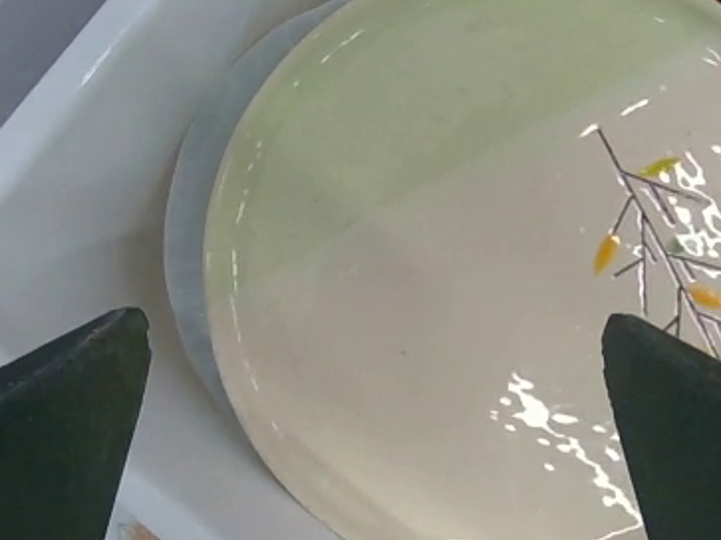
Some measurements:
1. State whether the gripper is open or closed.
Open
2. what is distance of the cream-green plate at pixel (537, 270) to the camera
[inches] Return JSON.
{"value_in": 9.9}
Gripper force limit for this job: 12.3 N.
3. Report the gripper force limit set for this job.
The gripper force limit is 12.3 N.
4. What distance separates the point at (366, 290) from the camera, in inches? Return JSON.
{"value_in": 10.2}
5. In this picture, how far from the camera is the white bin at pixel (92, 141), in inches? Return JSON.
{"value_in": 9.3}
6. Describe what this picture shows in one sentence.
A glossy cream and green plate with a branch-and-leaf design rests on top of a bluish-grey round item inside a white container, with two dark gripper fingers at the sides.
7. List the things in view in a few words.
Patterned plate, bluish-grey round item, white container, gripper fingers
